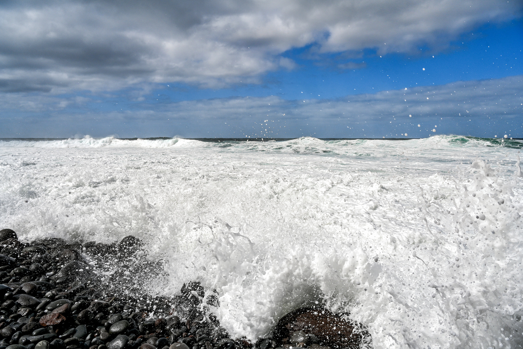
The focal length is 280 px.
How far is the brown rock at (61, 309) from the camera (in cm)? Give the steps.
Edge pixels: (51, 313), (70, 304)
Real size ≈ 20.2 cm
Size in pixels = √((70 - 51)² + (313 - 304)²) = 21 px
Distance from the camera = focal length · real size / size in pixels = 280 · 20.2 / 21 = 269.3 cm
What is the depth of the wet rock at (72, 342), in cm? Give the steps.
Edge pixels: (63, 342), (78, 341)
Real size ≈ 12.5 cm
Size in pixels = √((78 - 63)² + (342 - 341)²) = 15 px
Distance from the camera = focal length · real size / size in pixels = 280 · 12.5 / 15 = 233.3 cm
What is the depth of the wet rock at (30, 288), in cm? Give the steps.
Edge pixels: (22, 288), (37, 288)
Real size ≈ 16.8 cm
Size in pixels = 37 - 22 = 15 px
Distance from the camera = focal length · real size / size in pixels = 280 · 16.8 / 15 = 313.6 cm
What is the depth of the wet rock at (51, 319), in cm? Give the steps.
Edge pixels: (39, 322), (65, 317)
Real size ≈ 25.2 cm
Size in pixels = √((65 - 39)² + (322 - 317)²) = 26 px
Distance from the camera = focal length · real size / size in pixels = 280 · 25.2 / 26 = 271.4 cm
